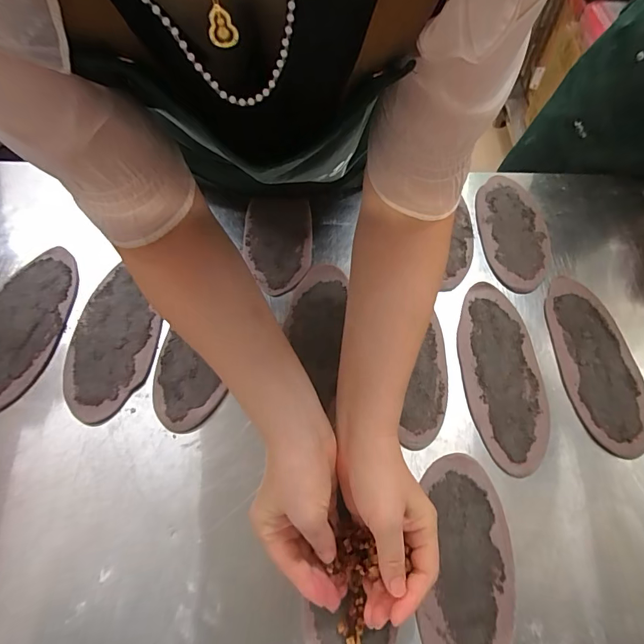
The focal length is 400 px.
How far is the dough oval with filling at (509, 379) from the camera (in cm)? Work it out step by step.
Edges: (476, 283), (527, 476)
Physical size ≈ 22.4 cm
Apparent size = √((527 − 476)² + (476 − 283)²) = 200 px
Distance from the camera = focal length × physical size / apparent size = 400 × 22.4 / 200 = 44.8 cm
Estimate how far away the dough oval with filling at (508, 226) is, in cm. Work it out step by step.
Edges: (493, 175), (529, 293)
Physical size ≈ 16.5 cm
Apparent size = √((529 − 493)² + (293 − 175)²) = 123 px
Distance from the camera = focal length × physical size / apparent size = 400 × 16.5 / 123 = 53.7 cm
